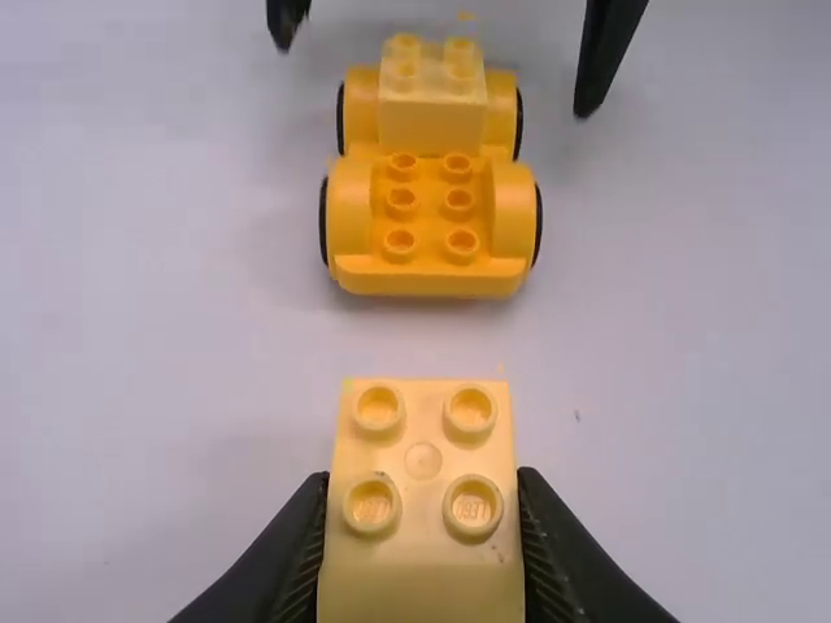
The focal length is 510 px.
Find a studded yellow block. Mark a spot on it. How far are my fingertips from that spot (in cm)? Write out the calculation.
Where the fingertips would meet: at (429, 500), depth ~ 9.5 cm
Studded yellow block: at (422, 545), depth ~ 7.9 cm
Ahead = object depth - fingertip depth = 7.9 - 9.5 = -1.6 cm
Right of the fingertips ~ -0.1 cm
Down from the fingertips ~ 0.2 cm
Total distance = sqrt(ahead**2 + right**2 + down**2) = sqrt((-1.6)**2 + (-0.1)**2 + 0.2**2) = 1.6 cm
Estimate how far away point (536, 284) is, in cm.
15.6
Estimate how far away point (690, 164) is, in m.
0.193
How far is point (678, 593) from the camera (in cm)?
10.9
